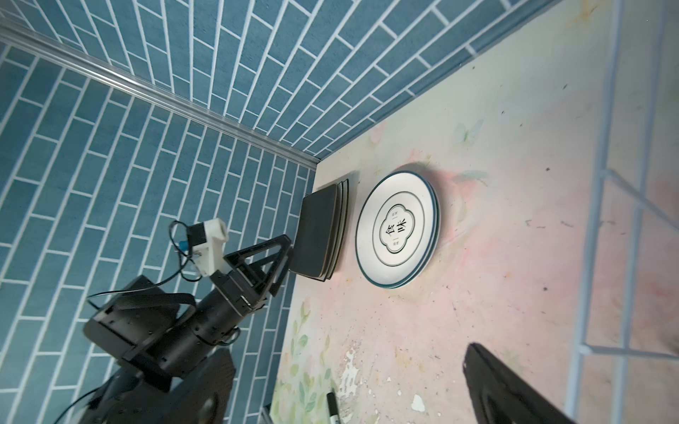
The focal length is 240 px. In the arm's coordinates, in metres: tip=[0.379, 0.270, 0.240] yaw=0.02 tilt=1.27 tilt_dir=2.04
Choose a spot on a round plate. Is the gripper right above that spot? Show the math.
Round plate: pixel (397, 228)
Going straight down, the gripper lands at: (558, 370)
Gap right in the image ~ -0.145 m
Gap up in the image ~ 0.202 m
Image right, in the arm's axes = (cos(yaw), sin(yaw)) = (cos(0.02), sin(0.02)) = (1.000, 0.020)
Image up, in the arm's axes = (-sin(yaw), cos(yaw)) = (-0.020, 1.000)
Move = gap right * image right + gap up * image up = -0.145 * (1.000, 0.020) + 0.202 * (-0.020, 1.000) = (-0.149, 0.199) m
New position = tip + move = (0.379, 0.270) + (-0.149, 0.199) = (0.230, 0.469) m
Distance to move = sqrt((-0.149)**2 + 0.199**2) = 0.249 m
Lined up (within 0.02 m)? 0.249 >= 0.02, so no
